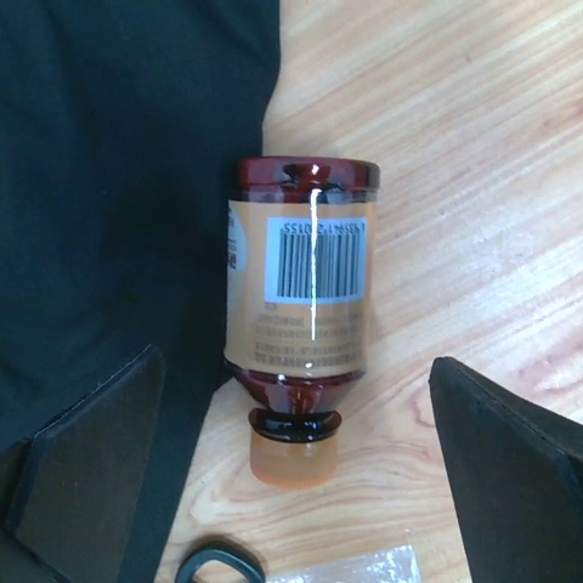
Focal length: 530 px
> Would the horizontal pixel coordinate of the centre be larger than that of the black cloth at 13,136?
yes
> Suppose I mirror this picture across its vertical axis. Would the black cloth at 13,136 then appear on the left or right?
right
